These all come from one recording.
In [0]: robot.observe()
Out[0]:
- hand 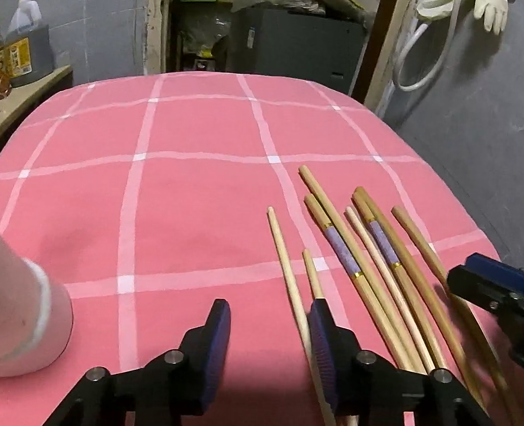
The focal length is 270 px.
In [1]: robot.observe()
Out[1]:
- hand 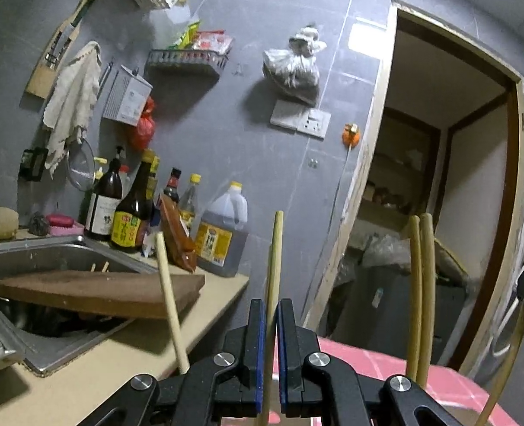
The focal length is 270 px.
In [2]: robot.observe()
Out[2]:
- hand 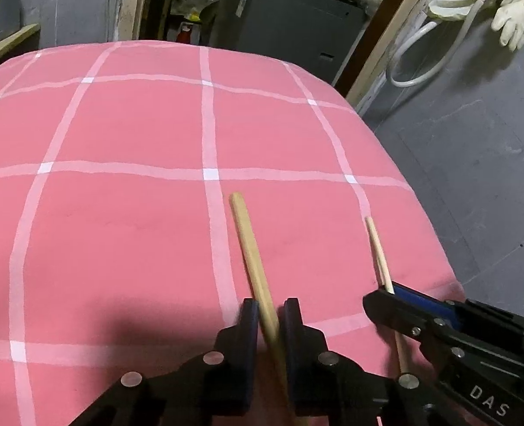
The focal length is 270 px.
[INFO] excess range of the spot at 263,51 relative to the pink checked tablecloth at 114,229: 79.3 cm
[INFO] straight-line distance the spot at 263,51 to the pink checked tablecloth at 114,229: 102.7 cm
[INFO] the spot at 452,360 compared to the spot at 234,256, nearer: the spot at 452,360
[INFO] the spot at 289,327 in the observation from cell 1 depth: 9.7 cm
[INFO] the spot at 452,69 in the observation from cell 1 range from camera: 117.5 cm
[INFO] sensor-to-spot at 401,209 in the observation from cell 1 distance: 196.1 cm
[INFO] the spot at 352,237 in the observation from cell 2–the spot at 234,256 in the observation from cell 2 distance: 8.3 cm
